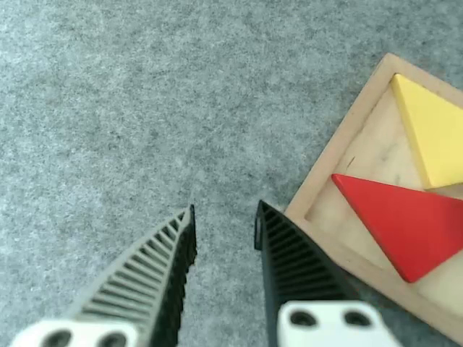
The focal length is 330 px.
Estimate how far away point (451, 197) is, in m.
0.183
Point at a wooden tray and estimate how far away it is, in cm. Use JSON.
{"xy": [369, 148], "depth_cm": 18.9}
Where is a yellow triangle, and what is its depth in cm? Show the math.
Position in the image: (432, 121)
Endpoints: (424, 88), (454, 183)
Size in the image = √((454 - 424)² + (183 - 88)²) = 100 px
Real size ≈ 5.7 cm
Distance = focal length · real size / size in the image = 330 · 5.7 / 100 = 18.8 cm
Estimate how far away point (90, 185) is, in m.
0.194
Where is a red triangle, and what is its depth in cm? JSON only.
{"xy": [415, 225], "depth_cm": 17.6}
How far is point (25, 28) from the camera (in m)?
0.214
